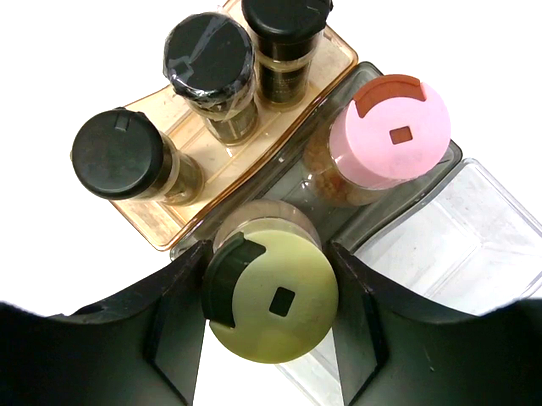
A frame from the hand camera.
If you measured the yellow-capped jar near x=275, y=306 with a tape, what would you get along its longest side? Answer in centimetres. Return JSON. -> {"value_cm": 6.6}
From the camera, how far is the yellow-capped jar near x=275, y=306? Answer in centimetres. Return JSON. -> {"value_cm": 11.8}
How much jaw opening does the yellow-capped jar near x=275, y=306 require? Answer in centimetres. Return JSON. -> {"value_cm": 4.7}
